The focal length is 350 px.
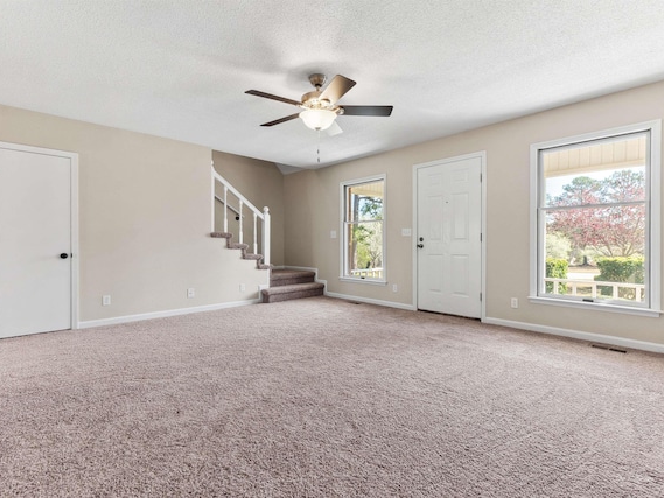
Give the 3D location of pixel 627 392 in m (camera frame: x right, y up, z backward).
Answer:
(2.01, -0.98, -2.34)

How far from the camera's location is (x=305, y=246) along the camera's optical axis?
7094mm

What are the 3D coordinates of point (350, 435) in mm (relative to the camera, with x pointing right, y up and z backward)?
(100, -985, -1849)

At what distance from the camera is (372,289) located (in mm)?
5886

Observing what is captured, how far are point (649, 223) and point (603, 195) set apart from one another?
49cm

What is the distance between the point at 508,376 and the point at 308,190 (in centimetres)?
517

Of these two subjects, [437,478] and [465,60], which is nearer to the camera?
[437,478]

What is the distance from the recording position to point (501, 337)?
374 cm

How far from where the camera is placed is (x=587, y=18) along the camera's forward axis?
7.34 feet

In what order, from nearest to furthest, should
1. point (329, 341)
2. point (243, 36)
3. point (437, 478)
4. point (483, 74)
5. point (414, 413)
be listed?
1. point (437, 478)
2. point (414, 413)
3. point (243, 36)
4. point (483, 74)
5. point (329, 341)

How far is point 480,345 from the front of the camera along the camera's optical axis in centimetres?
344

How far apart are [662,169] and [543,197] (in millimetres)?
1032

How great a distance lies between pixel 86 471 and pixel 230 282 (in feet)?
13.4

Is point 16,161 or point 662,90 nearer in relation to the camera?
point 662,90

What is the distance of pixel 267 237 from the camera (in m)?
6.16

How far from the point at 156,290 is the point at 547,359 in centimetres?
464

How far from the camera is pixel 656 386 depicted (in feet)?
7.96

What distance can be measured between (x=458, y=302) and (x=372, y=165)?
8.54ft

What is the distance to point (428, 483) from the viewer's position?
4.84 feet

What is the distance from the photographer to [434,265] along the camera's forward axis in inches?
198

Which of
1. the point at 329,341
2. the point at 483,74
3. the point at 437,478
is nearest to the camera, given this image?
the point at 437,478

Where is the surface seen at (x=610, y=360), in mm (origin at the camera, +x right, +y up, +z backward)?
(2390, -960, -2958)

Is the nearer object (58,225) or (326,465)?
(326,465)
